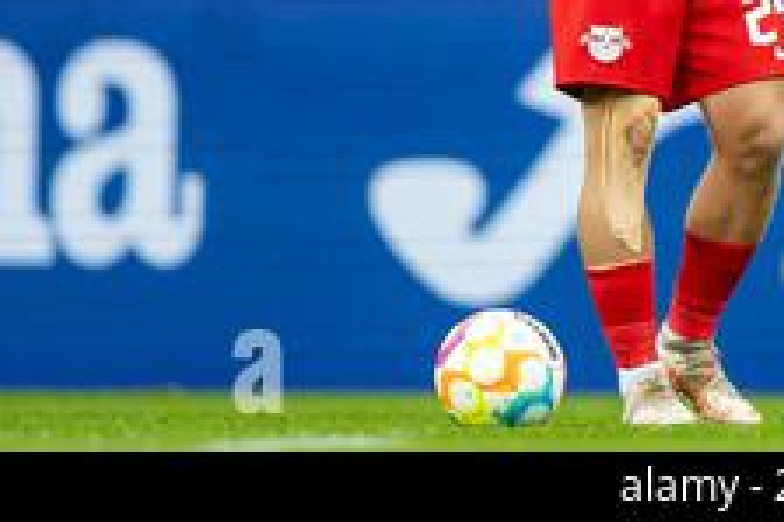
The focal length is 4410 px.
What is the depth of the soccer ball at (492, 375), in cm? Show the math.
Opposite edges: (433, 367), (567, 367)
Physical size ≈ 32.3 cm
Size in the image = 567 − 433 = 134 px
Depth = focal length × physical size ÷ size in the image = 4410 × 32.3 ÷ 134 = 1063.0 cm
